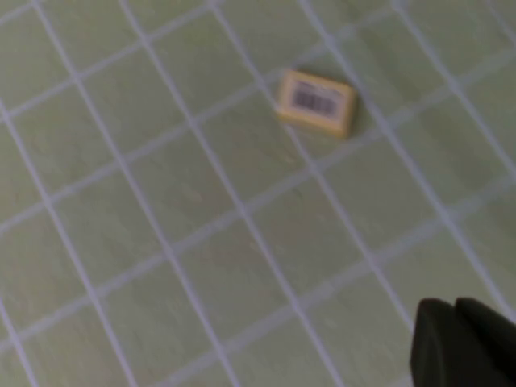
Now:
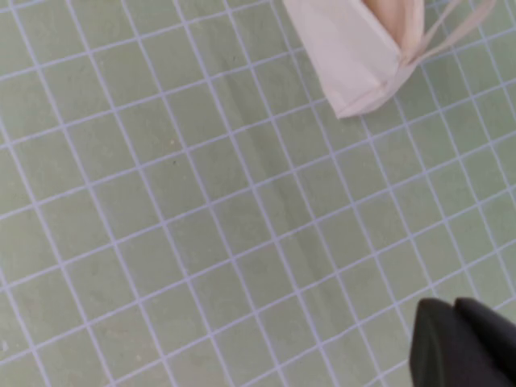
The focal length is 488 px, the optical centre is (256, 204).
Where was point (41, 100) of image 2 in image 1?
[86, 128]
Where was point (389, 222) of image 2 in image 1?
out of view
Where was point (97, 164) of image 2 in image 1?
[175, 212]
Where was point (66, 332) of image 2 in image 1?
out of view
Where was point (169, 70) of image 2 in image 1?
[268, 44]
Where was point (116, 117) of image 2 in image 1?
[196, 133]
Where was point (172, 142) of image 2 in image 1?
[288, 160]
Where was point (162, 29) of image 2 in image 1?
out of view
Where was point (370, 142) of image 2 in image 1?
out of view
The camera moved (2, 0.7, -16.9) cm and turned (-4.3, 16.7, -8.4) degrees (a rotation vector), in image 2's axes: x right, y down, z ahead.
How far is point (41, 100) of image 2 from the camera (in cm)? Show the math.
Same point in image 1: (86, 128)
Lens distortion: small
With the camera's turn undone = (86, 128) rotated by (4.3, -16.7, 8.4) degrees = (-83, 34)
Disparity in x = -83 − 41 = -124 px
Pixels from centre = -83 − 256 = -339 px
Depth = (focal length × move right − pixels from centre × move ahead) / disparity = (488 × 2 − (-339) × (-16.9)) / (-124) = (976 − 5729.1) / (-124) = -4753.1 / (-124) = 38.3 cm
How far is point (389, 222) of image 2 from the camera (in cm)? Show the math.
Same point in image 1: out of view, so can't triangulate
Depth by eye ≈ 44.9 cm
